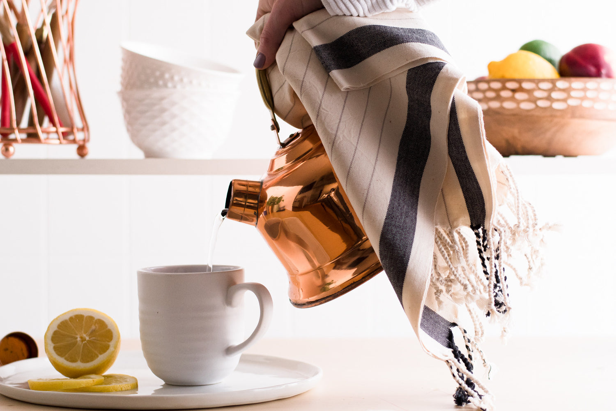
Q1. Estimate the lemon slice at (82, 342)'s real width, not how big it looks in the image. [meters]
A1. 0.065

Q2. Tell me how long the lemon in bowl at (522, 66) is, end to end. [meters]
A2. 0.078

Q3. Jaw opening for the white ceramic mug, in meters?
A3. 0.114

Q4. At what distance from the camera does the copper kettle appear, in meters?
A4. 0.841

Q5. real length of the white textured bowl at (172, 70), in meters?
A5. 0.146

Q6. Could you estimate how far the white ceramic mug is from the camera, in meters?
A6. 0.879

